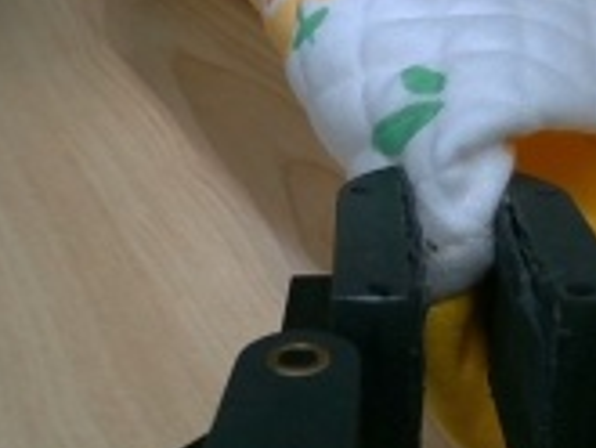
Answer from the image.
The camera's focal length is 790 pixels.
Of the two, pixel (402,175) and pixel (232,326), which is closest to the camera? pixel (402,175)
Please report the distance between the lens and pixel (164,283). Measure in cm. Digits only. 18.8
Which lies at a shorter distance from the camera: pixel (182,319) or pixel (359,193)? pixel (359,193)
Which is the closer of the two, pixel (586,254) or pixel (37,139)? pixel (586,254)
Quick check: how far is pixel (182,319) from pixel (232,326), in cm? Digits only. 1.2
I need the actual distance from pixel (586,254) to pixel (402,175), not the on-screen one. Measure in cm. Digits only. 3.1
